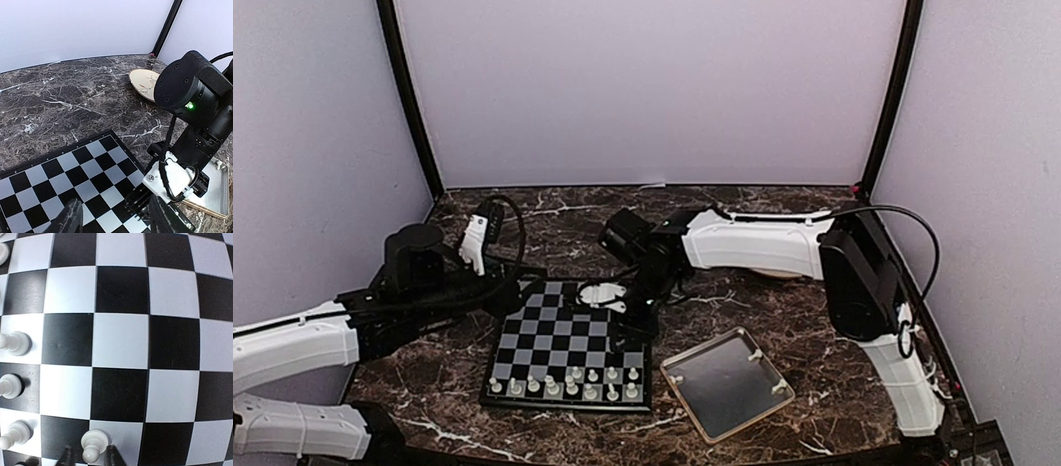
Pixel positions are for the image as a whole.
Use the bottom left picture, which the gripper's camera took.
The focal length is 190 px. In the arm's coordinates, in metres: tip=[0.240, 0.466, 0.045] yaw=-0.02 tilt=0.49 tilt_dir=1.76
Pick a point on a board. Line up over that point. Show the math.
Board: at (121, 342)
Where the gripper would land: (89, 454)
Gap right in the picture ≈ 0.018 m
Gap up in the picture ≈ 0.061 m
Picture right, in the arm's axes = (cos(yaw), sin(yaw)) = (cos(-0.02), sin(-0.02)) = (1.000, -0.020)
Picture up, in the arm's axes = (-sin(yaw), cos(yaw)) = (0.020, 1.000)
Move = gap right × picture right + gap up × picture up = 0.018 × (1.000, -0.020) + 0.061 × (0.020, 1.000) = (0.019, 0.061) m
Target = tip + move = (0.240, 0.466) + (0.019, 0.061) = (0.259, 0.527) m
Length of the move = √(0.019² + 0.061²) = 0.064 m
Lined up before moving (within 0.02 m)? 0.064 ≥ 0.02, so no
